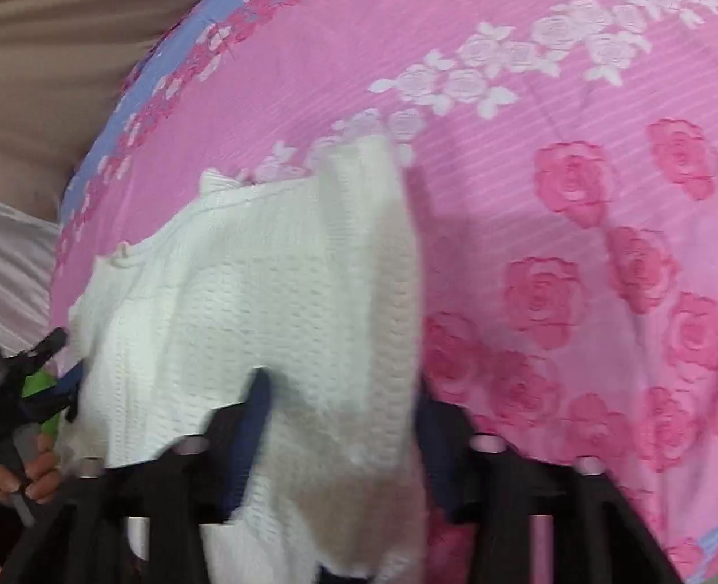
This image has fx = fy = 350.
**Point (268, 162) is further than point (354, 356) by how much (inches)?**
About 3.4 inches.

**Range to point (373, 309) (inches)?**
About 4.4 inches.

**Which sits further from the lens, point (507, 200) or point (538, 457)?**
Point (507, 200).

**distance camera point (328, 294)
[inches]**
About 4.9 inches.

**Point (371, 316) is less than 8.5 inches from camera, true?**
Yes.

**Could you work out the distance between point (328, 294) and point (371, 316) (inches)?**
About 0.8 inches.

